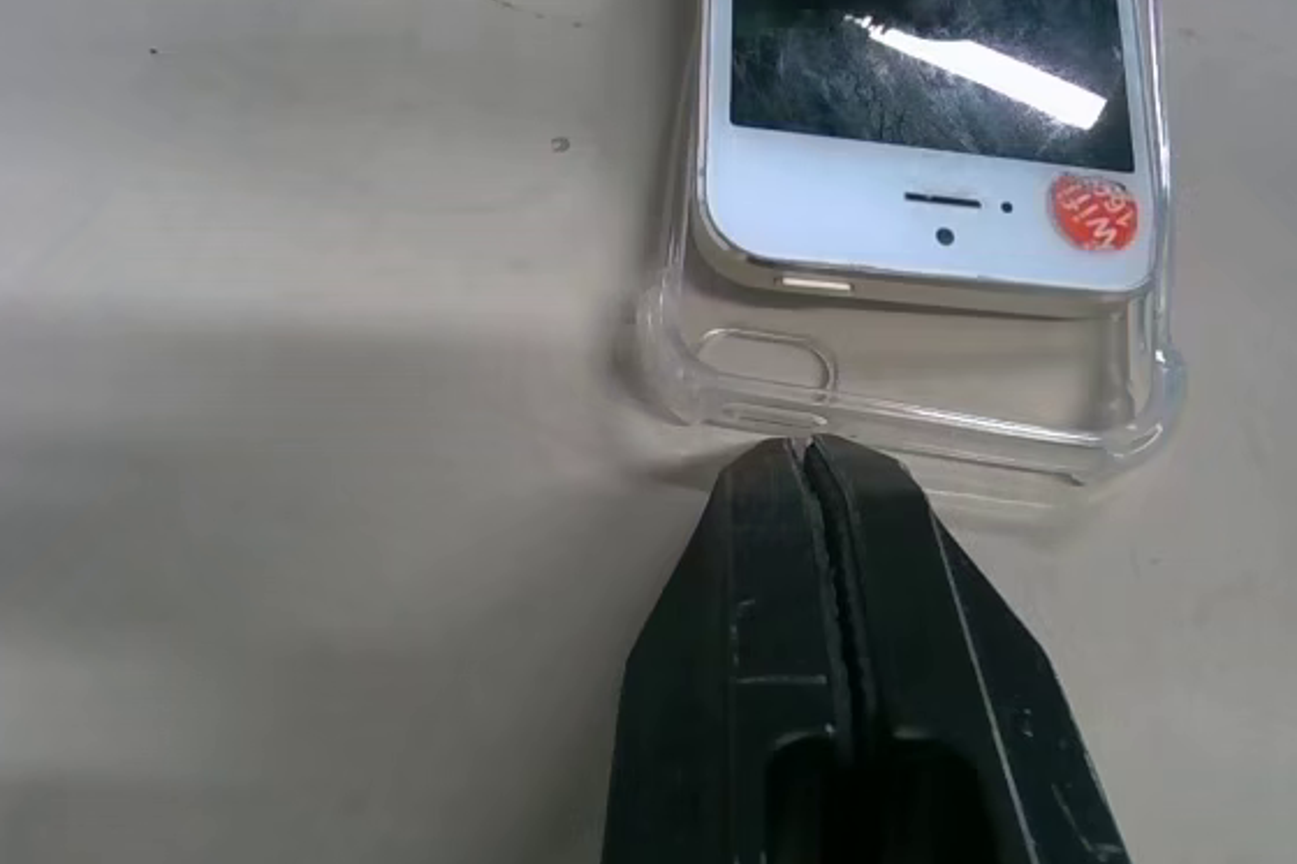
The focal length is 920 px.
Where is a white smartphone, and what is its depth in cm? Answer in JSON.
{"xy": [927, 110], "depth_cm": 10.3}
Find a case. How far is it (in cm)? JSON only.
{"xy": [1013, 411], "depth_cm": 10.6}
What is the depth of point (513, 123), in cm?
11.2
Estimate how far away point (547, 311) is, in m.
0.105
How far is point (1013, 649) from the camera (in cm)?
6.6
